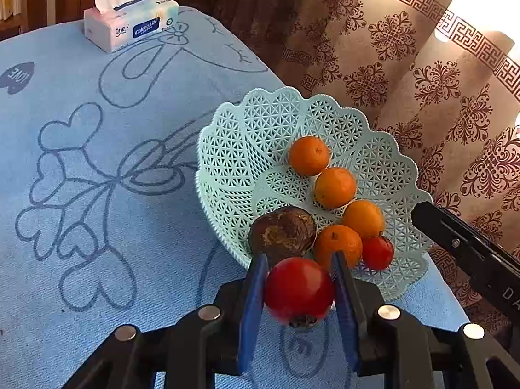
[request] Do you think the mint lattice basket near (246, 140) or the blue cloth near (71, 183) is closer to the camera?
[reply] The blue cloth.
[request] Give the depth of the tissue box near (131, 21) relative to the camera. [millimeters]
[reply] 285 millimeters.
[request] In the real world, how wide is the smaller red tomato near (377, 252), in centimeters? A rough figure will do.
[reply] 3 centimeters.
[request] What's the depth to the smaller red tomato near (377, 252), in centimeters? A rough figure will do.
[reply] 22 centimeters.
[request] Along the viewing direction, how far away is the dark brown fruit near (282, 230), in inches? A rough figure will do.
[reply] 7 inches.
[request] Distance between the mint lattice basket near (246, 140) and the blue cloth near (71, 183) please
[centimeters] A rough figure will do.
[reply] 17 centimeters.
